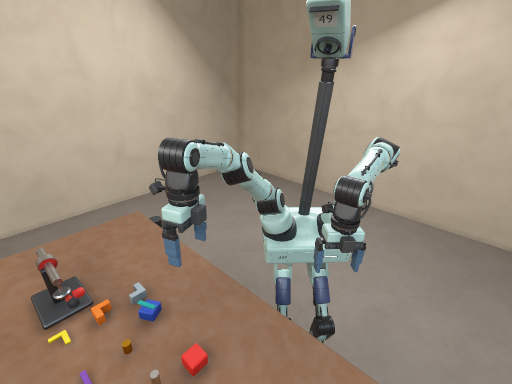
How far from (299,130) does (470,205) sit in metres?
2.117

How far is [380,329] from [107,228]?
5.694 ft

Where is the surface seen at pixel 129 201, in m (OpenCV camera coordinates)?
(-1.586, 0.119, 3.187)

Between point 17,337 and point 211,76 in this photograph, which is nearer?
point 17,337

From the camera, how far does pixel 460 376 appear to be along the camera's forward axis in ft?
4.601

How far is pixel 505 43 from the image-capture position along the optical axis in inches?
81.95

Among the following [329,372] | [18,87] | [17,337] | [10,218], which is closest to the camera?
[329,372]

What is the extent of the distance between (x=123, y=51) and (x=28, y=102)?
3.394 ft

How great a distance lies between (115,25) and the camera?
2.596 m

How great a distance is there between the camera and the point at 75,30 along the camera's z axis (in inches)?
93.46

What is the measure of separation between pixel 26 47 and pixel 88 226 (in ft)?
5.504

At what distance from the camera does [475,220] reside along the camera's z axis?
2564mm

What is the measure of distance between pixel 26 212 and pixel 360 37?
3886mm

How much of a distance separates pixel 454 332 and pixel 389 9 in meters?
2.856

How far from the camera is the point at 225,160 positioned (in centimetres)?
66.6

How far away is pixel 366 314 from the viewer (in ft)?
5.756

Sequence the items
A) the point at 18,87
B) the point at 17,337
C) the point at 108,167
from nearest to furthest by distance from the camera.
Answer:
the point at 17,337 → the point at 18,87 → the point at 108,167

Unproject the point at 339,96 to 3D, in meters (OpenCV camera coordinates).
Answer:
(1.016, -1.162, 3.093)

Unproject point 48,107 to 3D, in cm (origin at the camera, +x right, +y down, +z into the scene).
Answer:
(-195.3, -79.5, 239.1)

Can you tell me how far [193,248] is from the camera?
7.759 feet

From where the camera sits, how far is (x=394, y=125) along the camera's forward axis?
109.93 inches

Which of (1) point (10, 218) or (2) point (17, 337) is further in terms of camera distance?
(1) point (10, 218)

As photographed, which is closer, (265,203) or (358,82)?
(265,203)
